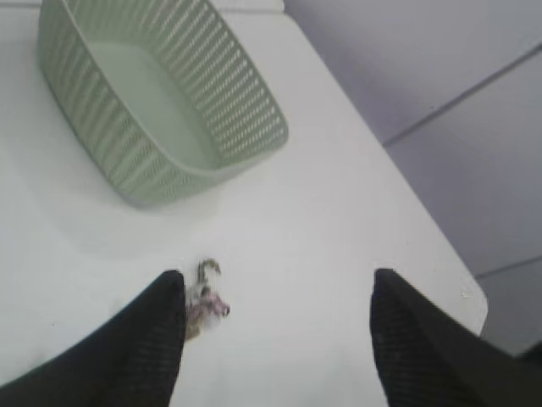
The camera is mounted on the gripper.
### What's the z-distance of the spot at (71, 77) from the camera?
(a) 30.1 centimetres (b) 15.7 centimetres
a

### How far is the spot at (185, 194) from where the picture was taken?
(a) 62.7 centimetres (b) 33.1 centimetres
b

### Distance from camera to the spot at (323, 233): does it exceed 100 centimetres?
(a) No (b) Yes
a

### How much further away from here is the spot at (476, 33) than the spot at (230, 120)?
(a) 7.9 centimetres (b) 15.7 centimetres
b

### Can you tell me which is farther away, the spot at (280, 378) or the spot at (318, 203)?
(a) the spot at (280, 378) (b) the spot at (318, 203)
b

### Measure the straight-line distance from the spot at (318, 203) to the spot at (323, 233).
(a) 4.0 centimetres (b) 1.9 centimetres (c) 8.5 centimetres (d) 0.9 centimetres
a

